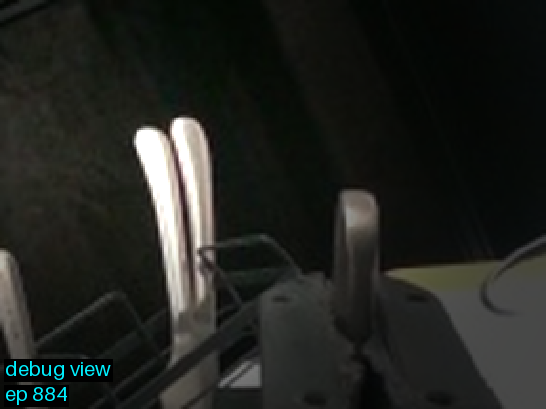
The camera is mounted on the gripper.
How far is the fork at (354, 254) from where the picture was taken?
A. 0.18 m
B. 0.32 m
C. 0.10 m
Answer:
C
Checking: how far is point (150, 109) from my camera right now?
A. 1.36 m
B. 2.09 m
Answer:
A
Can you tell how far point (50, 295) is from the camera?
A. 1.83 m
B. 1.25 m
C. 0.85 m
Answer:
B
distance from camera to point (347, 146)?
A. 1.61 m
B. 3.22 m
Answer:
A
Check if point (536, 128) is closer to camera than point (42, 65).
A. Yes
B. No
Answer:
B
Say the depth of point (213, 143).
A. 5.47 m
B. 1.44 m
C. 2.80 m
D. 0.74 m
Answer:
B
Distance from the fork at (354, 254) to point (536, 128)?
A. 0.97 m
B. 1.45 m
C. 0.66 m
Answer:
B
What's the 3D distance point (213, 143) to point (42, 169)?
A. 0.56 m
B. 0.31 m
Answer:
B
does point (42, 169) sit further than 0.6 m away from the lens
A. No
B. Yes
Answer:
B
